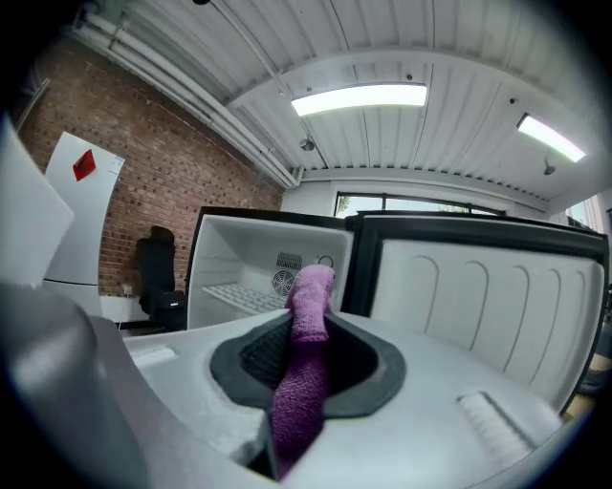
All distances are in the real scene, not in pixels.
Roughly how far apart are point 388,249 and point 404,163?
2.609 meters

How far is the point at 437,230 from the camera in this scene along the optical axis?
121mm

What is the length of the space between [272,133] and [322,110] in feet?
3.727

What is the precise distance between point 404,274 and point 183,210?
198.4 centimetres

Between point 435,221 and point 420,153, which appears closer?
point 435,221

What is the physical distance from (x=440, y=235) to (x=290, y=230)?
0.763ft

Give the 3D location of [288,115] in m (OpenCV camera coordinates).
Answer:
(-0.254, -1.634, 1.507)

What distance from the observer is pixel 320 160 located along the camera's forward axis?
94.26 inches

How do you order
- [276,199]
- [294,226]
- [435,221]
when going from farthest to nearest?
[276,199], [294,226], [435,221]

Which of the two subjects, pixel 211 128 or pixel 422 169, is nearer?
pixel 211 128

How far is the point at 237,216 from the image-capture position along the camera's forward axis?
29.8 centimetres

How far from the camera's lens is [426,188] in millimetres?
1973

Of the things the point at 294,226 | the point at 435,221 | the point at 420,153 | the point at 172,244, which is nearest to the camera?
the point at 435,221

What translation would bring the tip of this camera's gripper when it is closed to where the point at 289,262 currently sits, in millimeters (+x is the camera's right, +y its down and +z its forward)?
(-52, 10, 345)

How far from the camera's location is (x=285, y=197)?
9.777 feet

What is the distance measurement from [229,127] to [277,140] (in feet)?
2.799

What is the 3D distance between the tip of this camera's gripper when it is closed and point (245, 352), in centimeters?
5.8

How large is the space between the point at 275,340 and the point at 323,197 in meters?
2.804

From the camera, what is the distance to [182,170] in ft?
4.033

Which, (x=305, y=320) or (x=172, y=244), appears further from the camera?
(x=172, y=244)

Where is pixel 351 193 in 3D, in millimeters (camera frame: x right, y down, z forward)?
(844, -950, 2692)

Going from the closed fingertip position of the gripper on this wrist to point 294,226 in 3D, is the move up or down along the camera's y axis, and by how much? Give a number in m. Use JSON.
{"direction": "up", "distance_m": 0.080}

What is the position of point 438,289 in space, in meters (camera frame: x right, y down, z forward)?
(0.137, 0.051, 0.119)

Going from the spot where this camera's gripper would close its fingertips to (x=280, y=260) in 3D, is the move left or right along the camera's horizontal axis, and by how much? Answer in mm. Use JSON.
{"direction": "left", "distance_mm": 82}

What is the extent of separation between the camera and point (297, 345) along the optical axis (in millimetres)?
85

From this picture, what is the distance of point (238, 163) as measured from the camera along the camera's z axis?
189.5 centimetres

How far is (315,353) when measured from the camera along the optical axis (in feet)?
0.280
